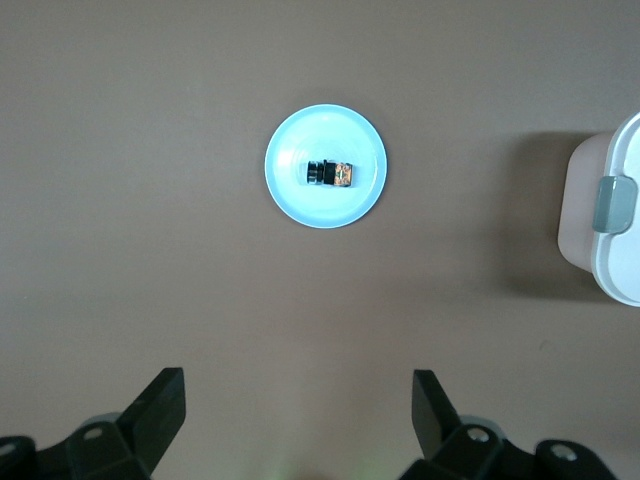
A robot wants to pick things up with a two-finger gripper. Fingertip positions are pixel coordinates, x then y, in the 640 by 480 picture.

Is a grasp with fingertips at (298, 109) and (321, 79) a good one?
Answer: No

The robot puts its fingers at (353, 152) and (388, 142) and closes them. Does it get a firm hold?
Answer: Yes

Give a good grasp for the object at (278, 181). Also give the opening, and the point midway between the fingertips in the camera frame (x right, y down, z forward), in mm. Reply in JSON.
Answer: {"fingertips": [[343, 142], [365, 111]], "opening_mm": 56, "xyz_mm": [48, -178, 589]}

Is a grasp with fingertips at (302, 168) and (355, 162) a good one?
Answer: Yes

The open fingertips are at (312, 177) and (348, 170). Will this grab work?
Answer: No

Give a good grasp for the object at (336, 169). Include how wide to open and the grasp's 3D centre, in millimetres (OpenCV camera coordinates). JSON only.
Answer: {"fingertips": [[329, 191], [331, 155]], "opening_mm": 56, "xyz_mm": [11, -109, 599]}

